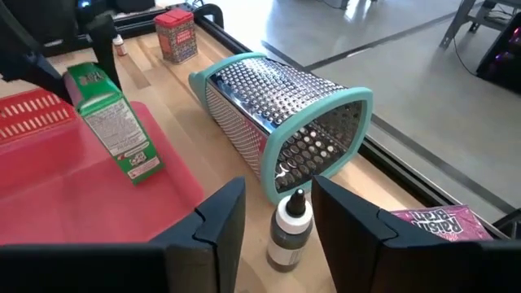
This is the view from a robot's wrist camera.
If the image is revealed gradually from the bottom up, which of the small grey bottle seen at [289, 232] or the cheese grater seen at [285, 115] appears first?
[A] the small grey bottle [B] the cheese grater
A
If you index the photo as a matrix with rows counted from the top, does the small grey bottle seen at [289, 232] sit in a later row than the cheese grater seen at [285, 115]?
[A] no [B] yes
B
